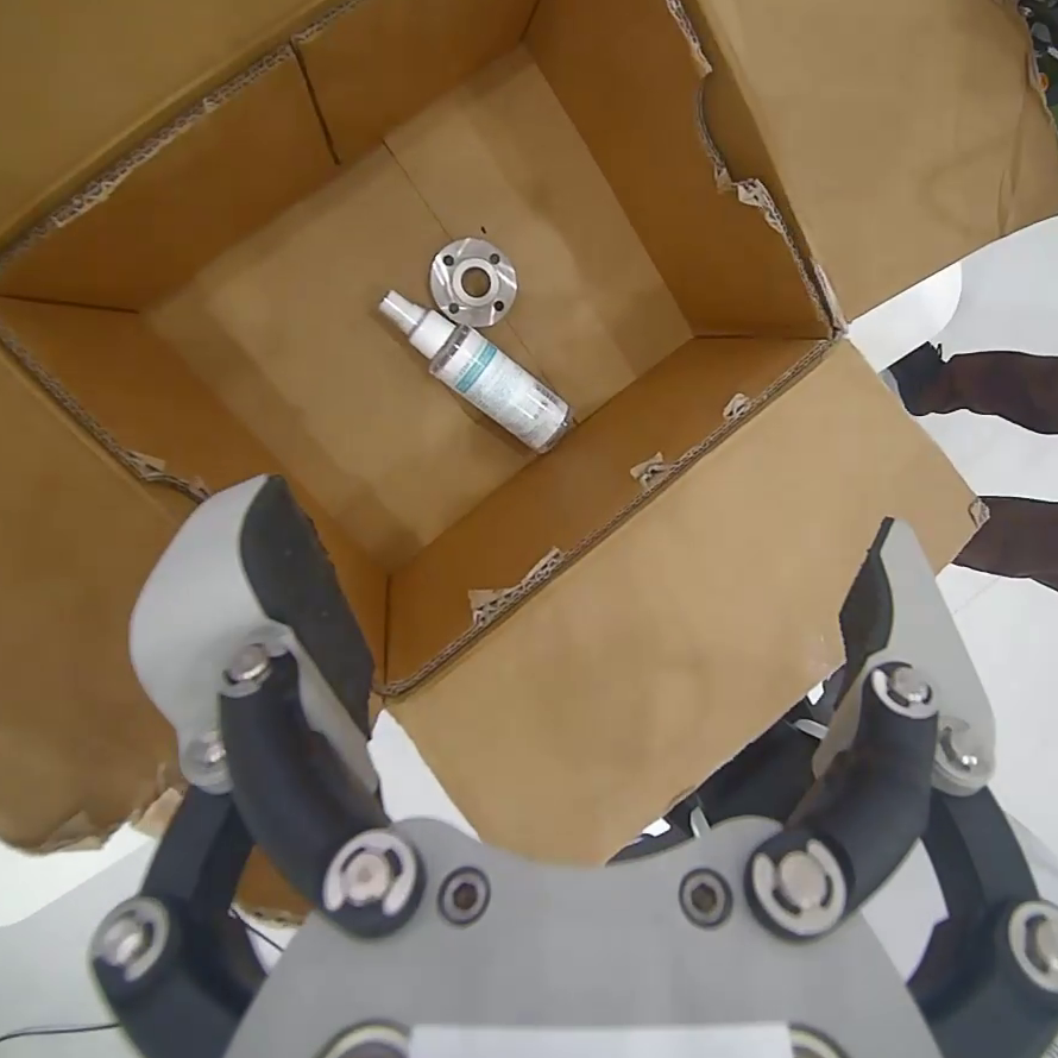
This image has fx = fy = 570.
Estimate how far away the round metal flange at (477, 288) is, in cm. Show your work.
Physical size ≈ 5.6 cm
Edge pixels: (438, 251), (505, 314)
Size in the image = √((505 − 438)² + (314 − 251)²) = 92 px
Distance from the camera = focal length × physical size ÷ size in the image = 570 × 5.6 ÷ 92 = 34.7 cm
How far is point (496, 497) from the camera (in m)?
0.396
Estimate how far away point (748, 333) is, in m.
0.354
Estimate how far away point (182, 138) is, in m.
0.196
